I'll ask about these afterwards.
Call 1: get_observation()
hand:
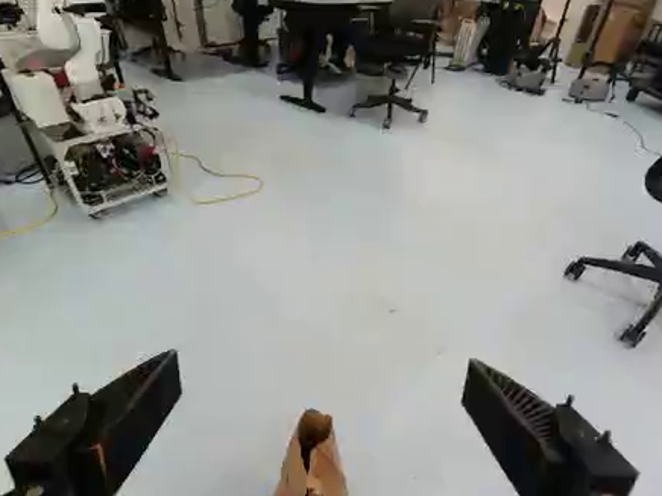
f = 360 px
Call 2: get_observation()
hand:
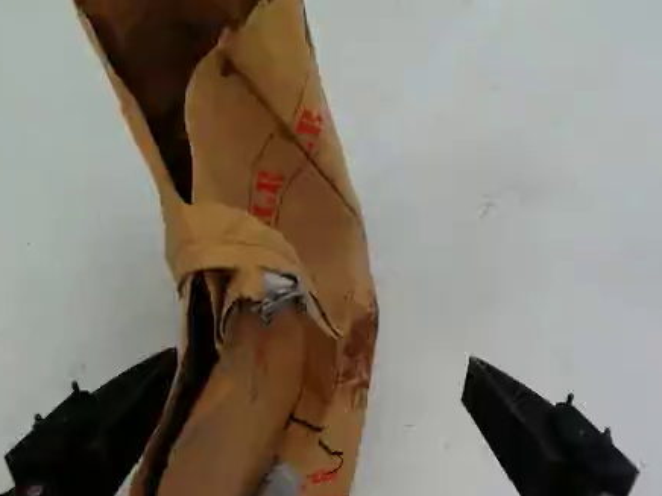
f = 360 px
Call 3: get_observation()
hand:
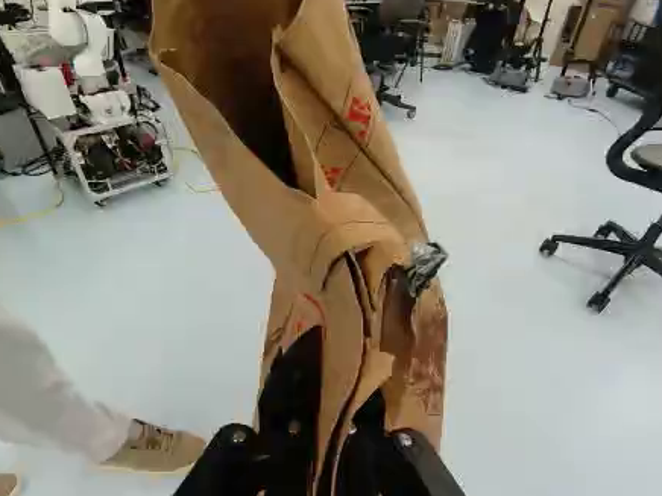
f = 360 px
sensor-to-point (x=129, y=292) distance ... 1.4 m
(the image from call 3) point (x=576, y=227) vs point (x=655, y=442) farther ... Point (x=576, y=227)
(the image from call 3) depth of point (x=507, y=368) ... 1.2 m
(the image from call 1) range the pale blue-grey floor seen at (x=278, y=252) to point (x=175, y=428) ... 0.9 m
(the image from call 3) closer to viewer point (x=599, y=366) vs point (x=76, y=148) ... Point (x=599, y=366)
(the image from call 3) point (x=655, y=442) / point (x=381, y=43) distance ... 2.8 m
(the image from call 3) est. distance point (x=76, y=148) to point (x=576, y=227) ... 2.6 m
